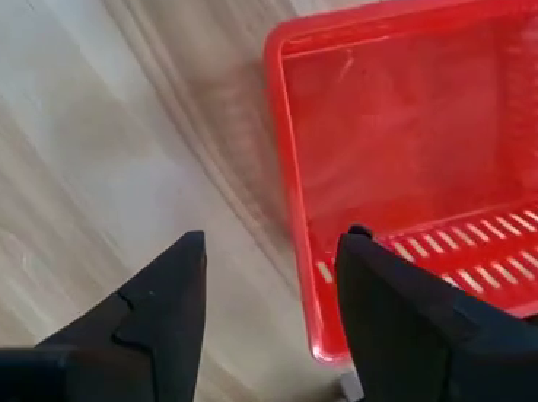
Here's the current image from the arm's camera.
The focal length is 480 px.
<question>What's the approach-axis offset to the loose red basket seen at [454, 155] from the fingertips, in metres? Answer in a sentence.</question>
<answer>Moving straight along its axis, the tool tip reaches the level of the loose red basket seen at [454, 155] after 0.105 m.</answer>
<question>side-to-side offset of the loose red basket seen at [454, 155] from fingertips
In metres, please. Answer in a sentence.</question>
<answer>Seen from the wrist camera, the loose red basket seen at [454, 155] is offset from the fingertips by 0.092 m right.</answer>
